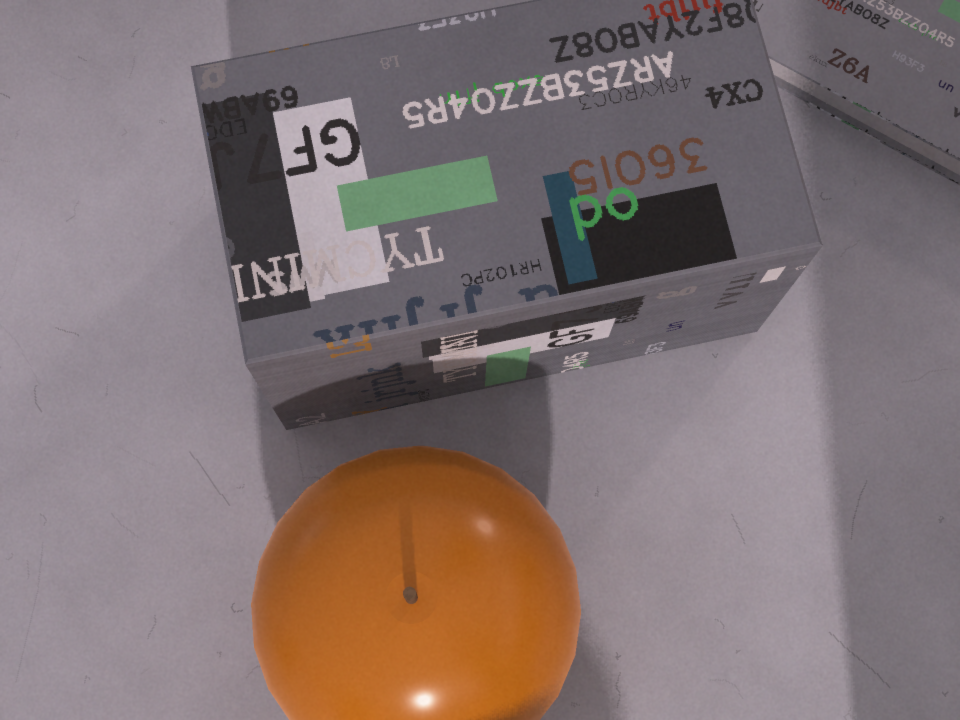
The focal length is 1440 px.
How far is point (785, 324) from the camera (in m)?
0.362
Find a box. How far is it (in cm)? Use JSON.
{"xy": [500, 198], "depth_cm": 29.5}
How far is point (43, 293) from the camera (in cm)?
36.2
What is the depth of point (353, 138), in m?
0.298
